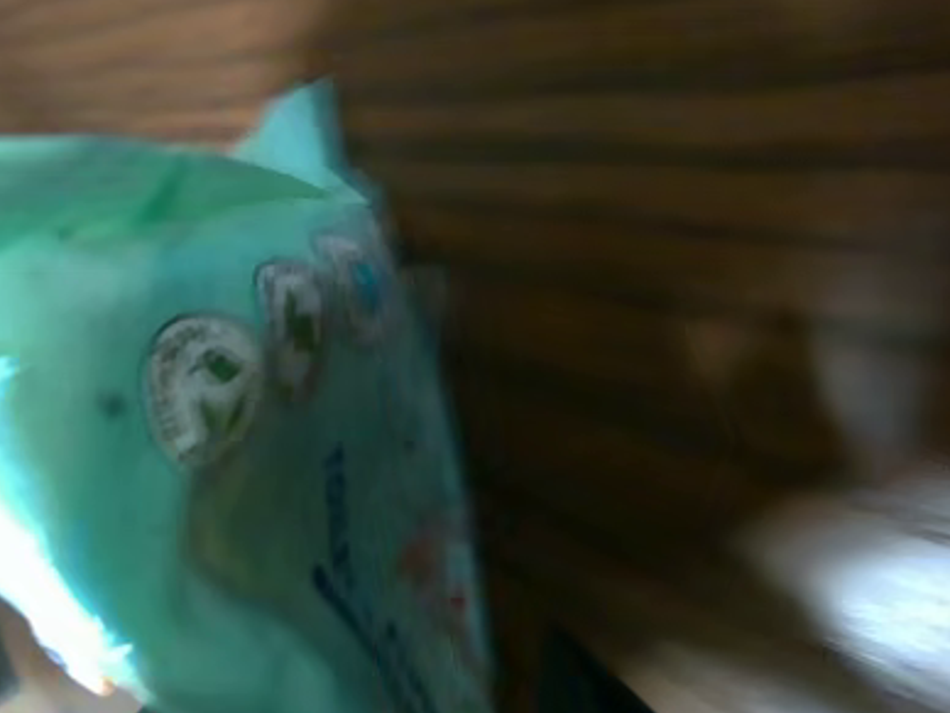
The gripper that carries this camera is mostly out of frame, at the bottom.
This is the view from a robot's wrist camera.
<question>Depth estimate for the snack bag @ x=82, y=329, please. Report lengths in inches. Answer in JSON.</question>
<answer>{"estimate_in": 2.4}</answer>
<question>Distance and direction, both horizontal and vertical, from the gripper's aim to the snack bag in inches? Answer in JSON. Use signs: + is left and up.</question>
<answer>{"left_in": 0.8, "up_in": 2.0}</answer>
